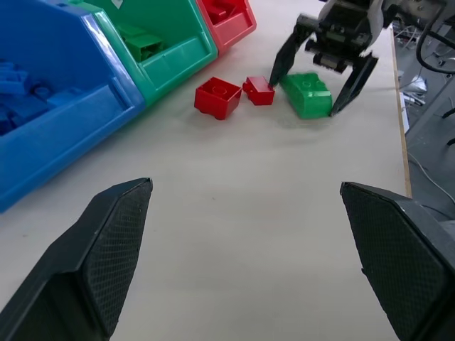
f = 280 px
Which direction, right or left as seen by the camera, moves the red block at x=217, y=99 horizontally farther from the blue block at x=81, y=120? Right
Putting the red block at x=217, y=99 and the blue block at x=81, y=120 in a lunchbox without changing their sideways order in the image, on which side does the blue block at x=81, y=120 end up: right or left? Left
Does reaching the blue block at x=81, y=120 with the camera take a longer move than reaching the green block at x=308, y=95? No
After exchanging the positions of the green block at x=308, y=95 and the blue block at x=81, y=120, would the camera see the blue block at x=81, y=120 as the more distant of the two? Yes
